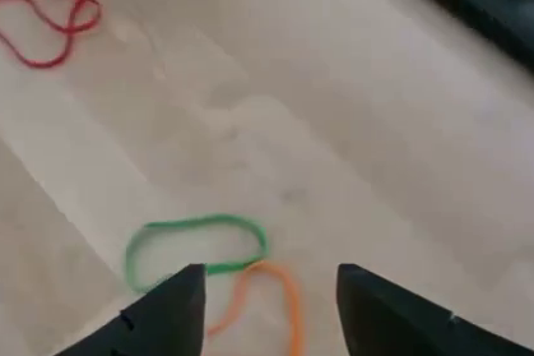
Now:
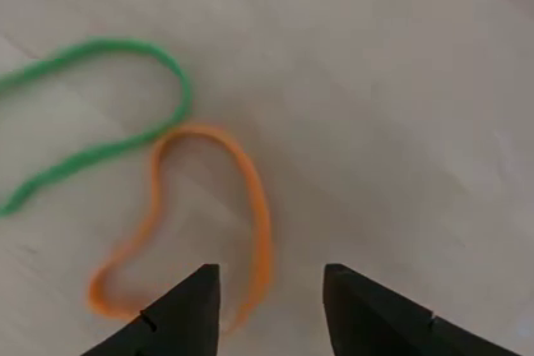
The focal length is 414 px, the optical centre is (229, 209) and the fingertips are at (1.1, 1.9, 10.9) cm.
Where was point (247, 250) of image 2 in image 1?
[286, 344]
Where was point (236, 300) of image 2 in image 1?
out of view
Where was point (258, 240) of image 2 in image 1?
[293, 339]
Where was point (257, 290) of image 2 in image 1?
out of view
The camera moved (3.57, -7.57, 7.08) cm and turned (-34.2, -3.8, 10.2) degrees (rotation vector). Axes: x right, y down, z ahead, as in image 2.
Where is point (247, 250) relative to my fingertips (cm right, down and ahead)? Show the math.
In image 1: (286, 344)
Lens distortion: small
Without the rotation = (286, 344) rotated by (34.2, 3.8, -10.2) degrees = (315, 75)
Parallax in y = 75 − 250 = -175 px
Pixels from centre = 75 − 209 = -134 px
Depth = (focal length × move down − pixels from centre × move ahead) / parallax = (414 × (-7.57) − (-134) × 7.08) / (-175) = (-3133.98 − (-948.72)) / (-175) = -2185.26 / (-175) = 12.5 cm
Right of the camera = (x − centre x) × depth / focal length = (247 − 229) × 12.5 / 414 = 0.5 cm
Down from the camera = (y − centre y) × depth / focal length = (250 − 209) × 12.5 / 414 = 1.2 cm
Offset = (right, down, depth) − fingertips = (0.5, 1.2, 12.5) − (1.1, 1.9, 10.9) = (-0.6, -0.7, 1.6) cm
Is that point where the fingertips would close? no
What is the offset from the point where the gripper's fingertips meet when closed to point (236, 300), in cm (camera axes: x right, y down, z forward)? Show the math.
In image 1: out of view, so can't triangulate
Depth by eye ≈ 12.8 cm
Right of the camera = (x − centre x) × depth / focal length = (236 − 229) × 12.8 / 414 = 0.2 cm
Down from the camera = (y − centre y) × depth / focal length = (300 − 209) × 12.8 / 414 = 2.8 cm
Offset = (right, down, depth) − fingertips = (0.2, 2.8, 12.8) − (1.1, 1.9, 10.9) = (-0.9, 0.9, 1.9) cm
Is that point where the fingertips would close? maybe
